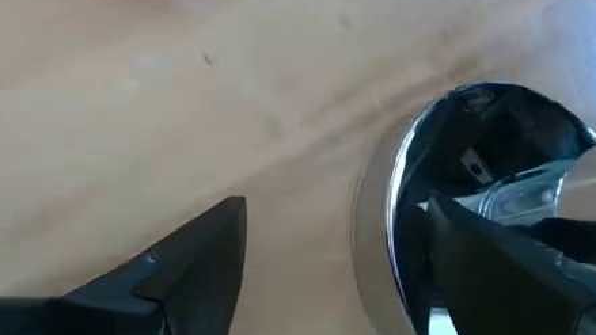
<question>What's the straight distance from the silvery base disc seen at (409,242) over to the spot at (287,313) in millimetres? Number only.</question>
<answer>42</answer>
<question>How far is it from the spot at (527,102) over to the spot at (348,190) in millimetres? Number only.</question>
<answer>69</answer>
<question>By how much does the camera's distance to the spot at (527,102) exceed its distance to the spot at (287,313) in millimetres? Number only.</question>
<answer>21</answer>
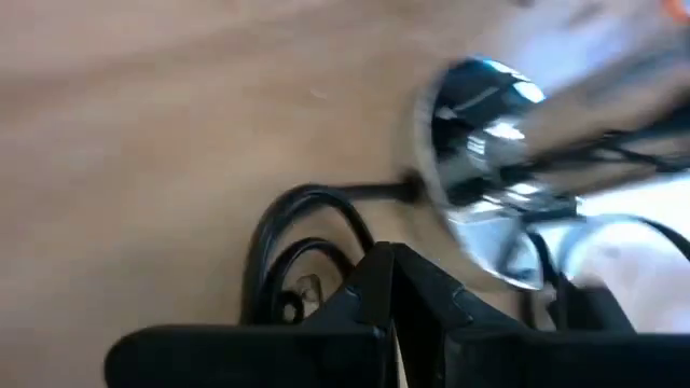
<question>What's the straight distance from the spot at (452,292) over to the spot at (371,265) in millimetres? Number only.</question>
<answer>21</answer>
<question>How far is it from the spot at (368,268) over to the spot at (165,362) in millimetres? Number only.</question>
<answer>53</answer>
<question>By how much does the camera's distance to the spot at (347,313) exceed its distance to the spot at (165,362) in millimetres? Number only.</question>
<answer>26</answer>
